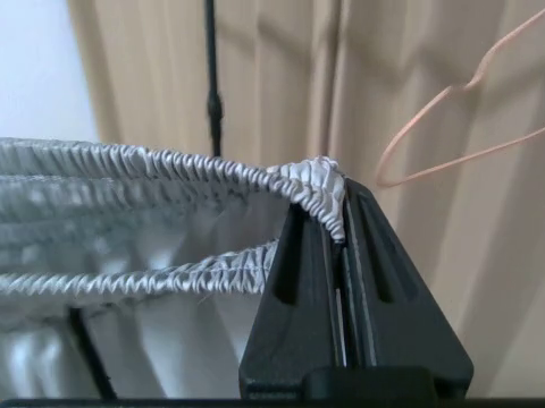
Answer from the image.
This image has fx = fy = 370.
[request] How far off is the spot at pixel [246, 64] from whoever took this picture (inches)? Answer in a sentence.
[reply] From the lens, the spot at pixel [246, 64] is about 35.5 in away.
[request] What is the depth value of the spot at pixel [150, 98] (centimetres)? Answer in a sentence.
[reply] The range from the camera to the spot at pixel [150, 98] is 117.6 cm.
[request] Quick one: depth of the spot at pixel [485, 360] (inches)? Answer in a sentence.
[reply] Seen from the camera, the spot at pixel [485, 360] lies at a depth of 32.9 in.
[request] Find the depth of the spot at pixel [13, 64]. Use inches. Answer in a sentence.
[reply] The spot at pixel [13, 64] is at a depth of 60.9 in.
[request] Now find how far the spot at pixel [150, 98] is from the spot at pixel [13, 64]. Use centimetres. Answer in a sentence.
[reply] The actual distance between the spot at pixel [13, 64] and the spot at pixel [150, 98] is close to 78.8 cm.
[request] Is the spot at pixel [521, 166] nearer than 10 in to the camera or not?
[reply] Nope.
